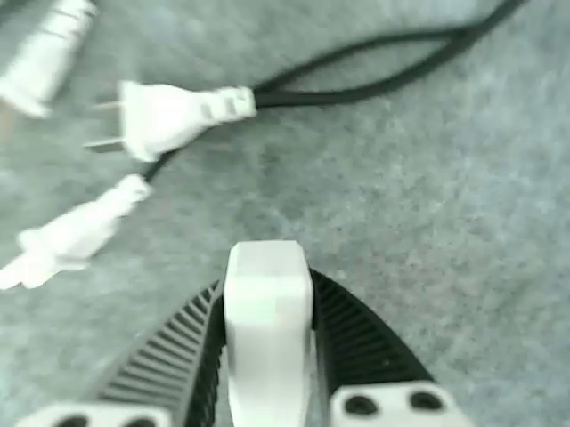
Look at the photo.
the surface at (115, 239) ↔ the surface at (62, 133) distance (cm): 4.1
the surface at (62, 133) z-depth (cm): 13.8
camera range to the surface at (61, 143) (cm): 13.9
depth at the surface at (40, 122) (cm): 13.7
